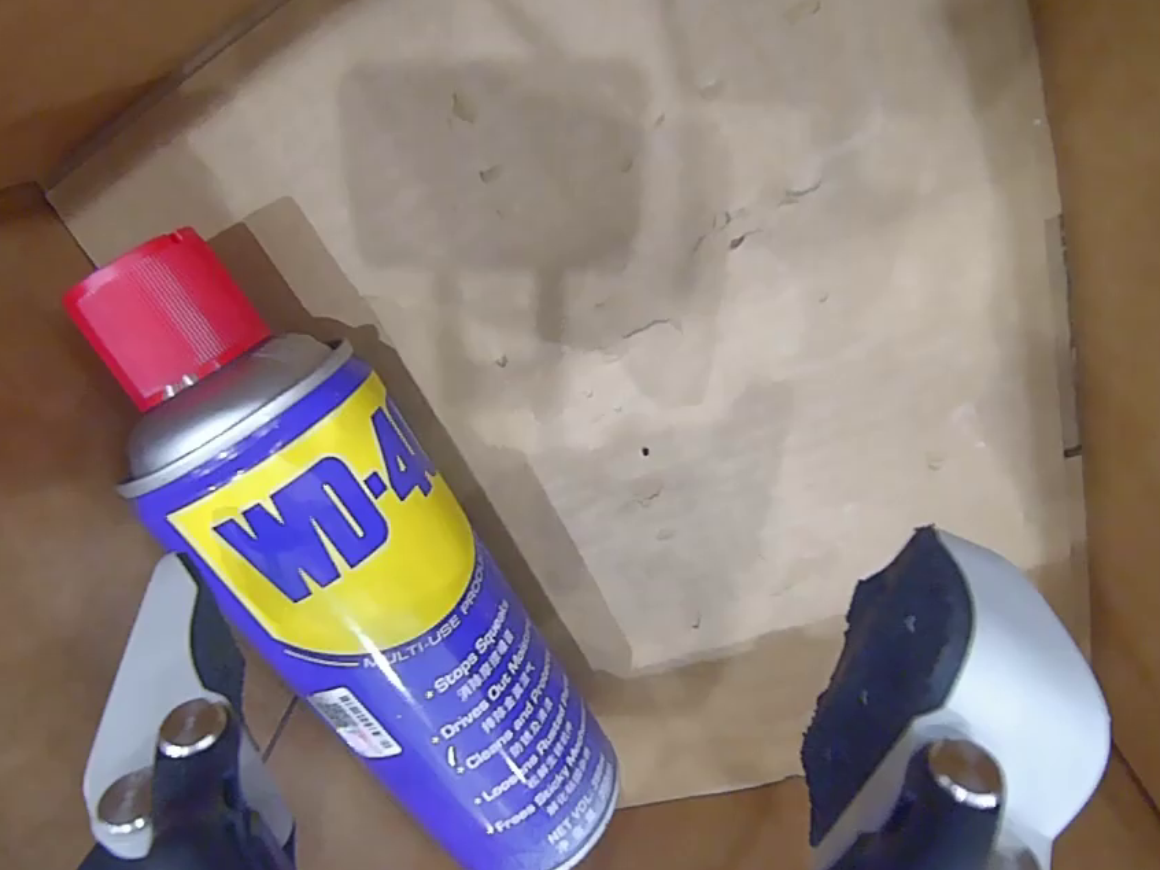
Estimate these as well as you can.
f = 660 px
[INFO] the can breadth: 0.057 metres
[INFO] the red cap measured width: 0.031 metres
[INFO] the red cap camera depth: 0.130 metres
